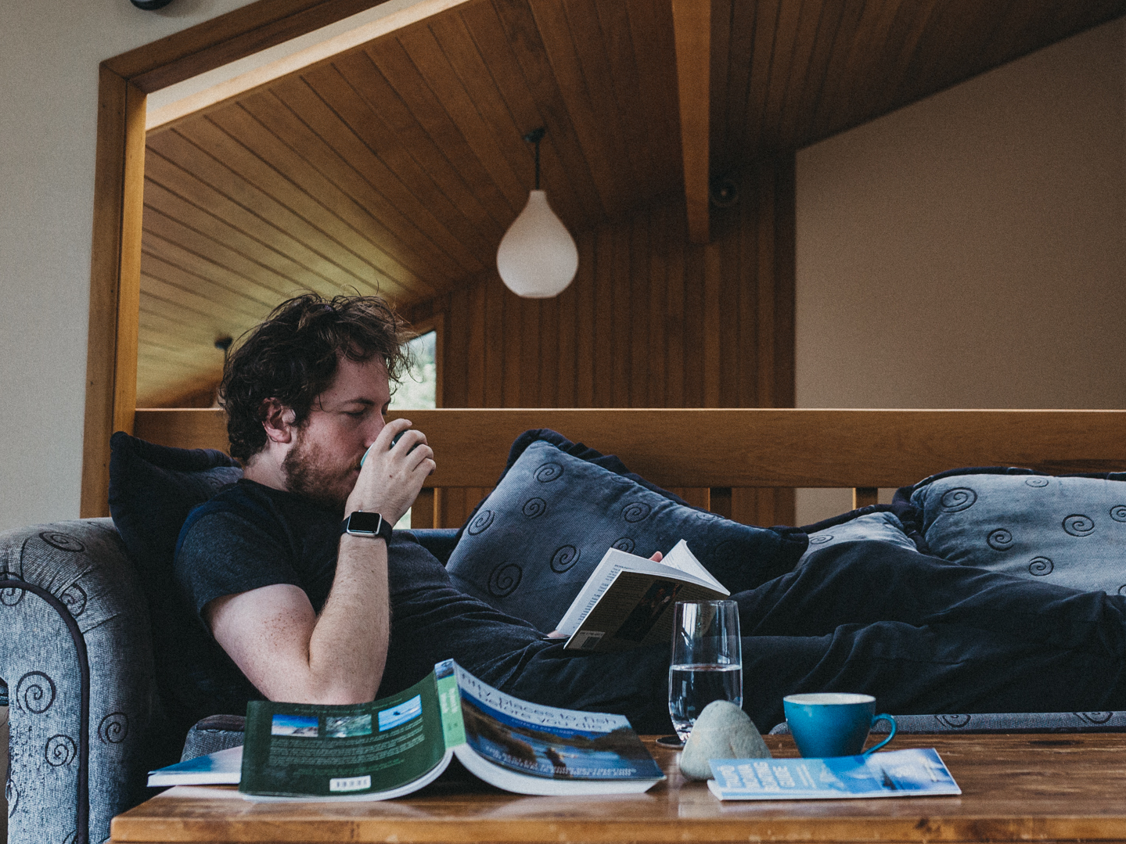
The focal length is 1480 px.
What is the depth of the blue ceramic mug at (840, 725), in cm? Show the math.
Endpoints: (789, 727), (898, 722)
Real size: about 10.4 cm
Apparent size = sqrt((898 - 789)^2 + (727 - 722)^2) = 109 px
Depth = focal length * real size / apparent size = 1480 * 10.4 / 109 = 141.2 cm
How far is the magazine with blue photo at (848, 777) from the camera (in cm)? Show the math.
Endpoints: (707, 783), (950, 774)
Real size: about 21.7 cm
Apparent size = sqrt((950 - 707)^2 + (783 - 774)^2) = 243 px
Depth = focal length * real size / apparent size = 1480 * 21.7 / 243 = 132.2 cm
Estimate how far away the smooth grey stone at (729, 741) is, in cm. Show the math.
Endpoints: (677, 763), (760, 733)
Real size: about 8.3 cm
Apparent size = sqrt((760 - 677)^2 + (763 - 733)^2) = 88 px
Depth = focal length * real size / apparent size = 1480 * 8.3 / 88 = 139.6 cm
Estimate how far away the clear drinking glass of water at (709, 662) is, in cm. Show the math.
Endpoints: (683, 601), (683, 743)
Real size: about 14.2 cm
Apparent size = 743 - 601 = 142 px
Depth = focal length * real size / apparent size = 1480 * 14.2 / 142 = 148.0 cm
